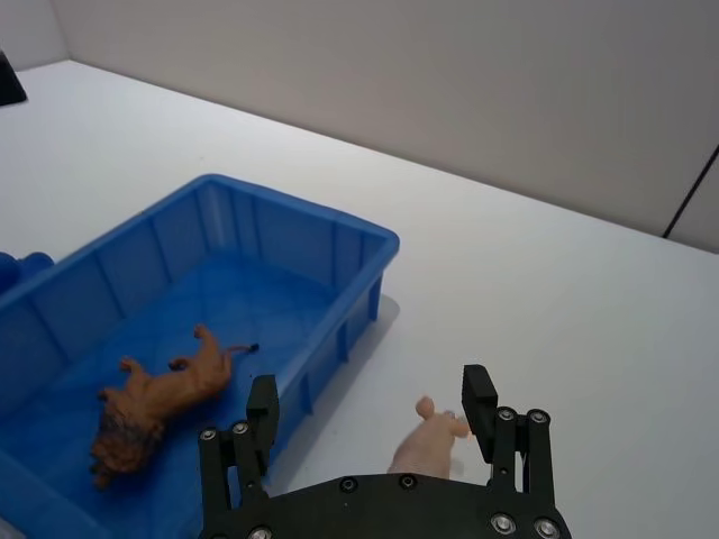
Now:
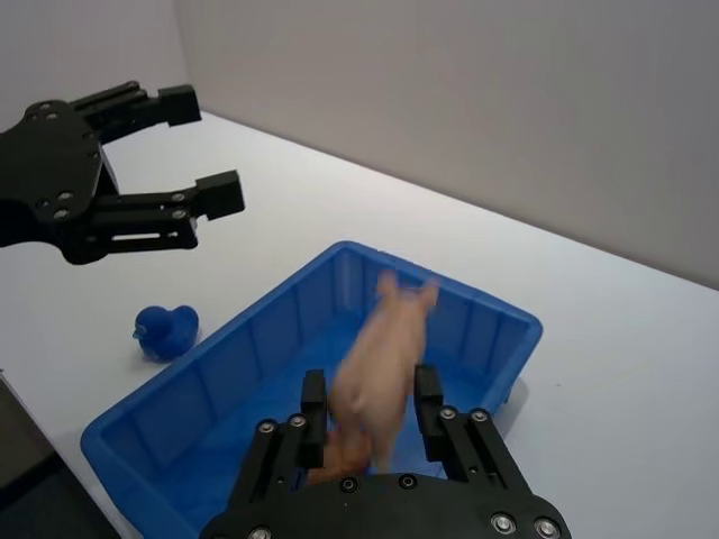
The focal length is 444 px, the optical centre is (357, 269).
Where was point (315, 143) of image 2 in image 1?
[200, 90]
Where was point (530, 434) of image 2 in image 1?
[397, 346]
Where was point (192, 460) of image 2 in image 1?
[41, 405]
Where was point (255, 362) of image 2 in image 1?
[111, 300]
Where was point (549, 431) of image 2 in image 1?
[415, 342]
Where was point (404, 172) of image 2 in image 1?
[293, 116]
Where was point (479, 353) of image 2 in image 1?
[348, 275]
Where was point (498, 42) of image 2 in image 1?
out of view
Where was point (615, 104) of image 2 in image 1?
[479, 34]
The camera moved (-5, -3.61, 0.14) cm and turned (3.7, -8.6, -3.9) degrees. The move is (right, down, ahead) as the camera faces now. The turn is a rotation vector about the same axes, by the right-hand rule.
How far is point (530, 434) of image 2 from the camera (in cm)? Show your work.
In image 1: (397, 346)
Lens distortion: small
Corrected for the turn = (397, 346) rotated by (-3.7, 8.6, 3.9) degrees = (460, 383)
Shift in x = 460 - 530 = -70 px
Pixels from centre = 460 - 357 = 103 px
Depth = (focal length × move right - pixels from centre × move ahead) / shift = (444 × (-5) - 103 × 0.14) / (-70) = (-2220 - 14.42) / (-70) = -2234.42 / (-70) = 31.9 cm
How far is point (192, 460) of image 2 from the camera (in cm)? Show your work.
In image 1: (41, 405)
Lens distortion: small
Corrected for the turn = (41, 405) rotated by (-3.7, 8.6, 3.9) degrees = (119, 405)
Shift in x = 119 - 192 = -73 px
Pixels from centre = 119 - 357 = -238 px
Depth = (focal length × move right - pixels from centre × move ahead) / shift = (444 × (-5) - (-238) × 0.14) / (-73) = (-2220 - (-33.32)) / (-73) = -2186.68 / (-73) = 30.0 cm
